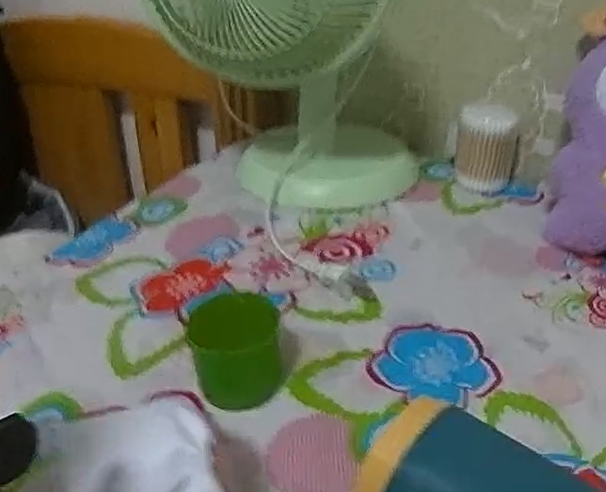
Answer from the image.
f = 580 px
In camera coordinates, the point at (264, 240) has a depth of 46.3 cm.
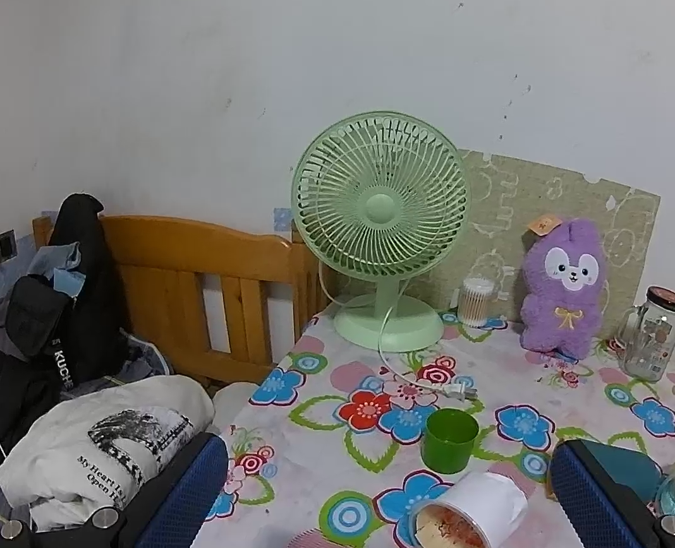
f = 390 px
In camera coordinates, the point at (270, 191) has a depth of 71.7 cm.
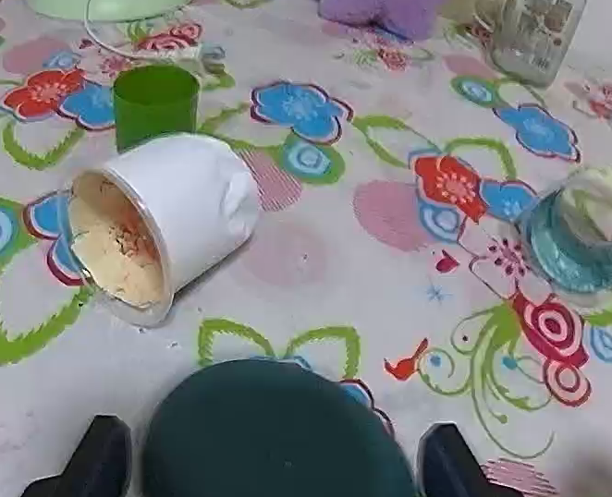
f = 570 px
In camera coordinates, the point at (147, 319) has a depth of 25.8 cm.
